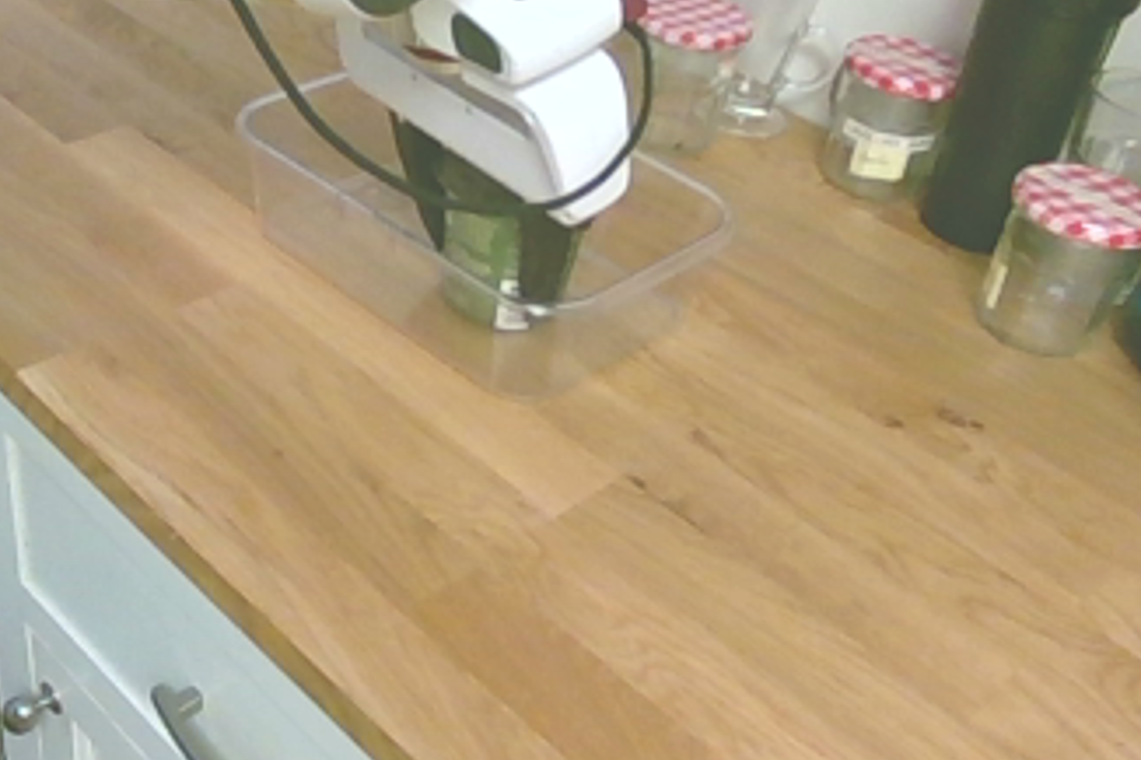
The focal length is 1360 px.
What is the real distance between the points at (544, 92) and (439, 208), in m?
0.186
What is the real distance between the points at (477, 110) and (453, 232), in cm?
14.3
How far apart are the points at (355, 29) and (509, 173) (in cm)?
13.0
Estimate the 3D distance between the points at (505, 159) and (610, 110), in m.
0.065
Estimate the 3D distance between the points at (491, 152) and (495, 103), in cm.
2.9
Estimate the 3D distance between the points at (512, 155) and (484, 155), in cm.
2.6
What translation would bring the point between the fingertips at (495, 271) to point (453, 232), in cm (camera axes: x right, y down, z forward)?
-2.3, -2.4, 2.1
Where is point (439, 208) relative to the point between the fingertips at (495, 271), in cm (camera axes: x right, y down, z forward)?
-3.2, -3.6, 0.4
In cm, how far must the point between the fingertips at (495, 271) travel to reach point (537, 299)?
5.4
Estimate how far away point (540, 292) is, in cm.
72.5
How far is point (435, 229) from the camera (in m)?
0.786
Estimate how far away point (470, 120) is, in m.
0.671
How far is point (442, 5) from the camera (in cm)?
60.2
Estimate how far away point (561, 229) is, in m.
0.697
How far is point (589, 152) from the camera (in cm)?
61.8
